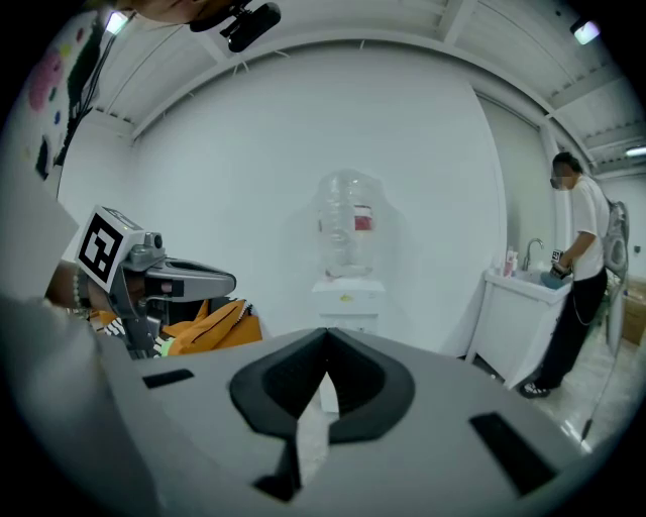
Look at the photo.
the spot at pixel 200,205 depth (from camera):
935 mm.
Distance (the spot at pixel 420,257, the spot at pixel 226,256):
1251 mm.
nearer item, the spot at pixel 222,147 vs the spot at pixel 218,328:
The spot at pixel 218,328.
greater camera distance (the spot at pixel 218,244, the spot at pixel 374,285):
The spot at pixel 218,244.
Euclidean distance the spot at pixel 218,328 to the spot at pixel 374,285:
767 mm.
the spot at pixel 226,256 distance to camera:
946 mm.
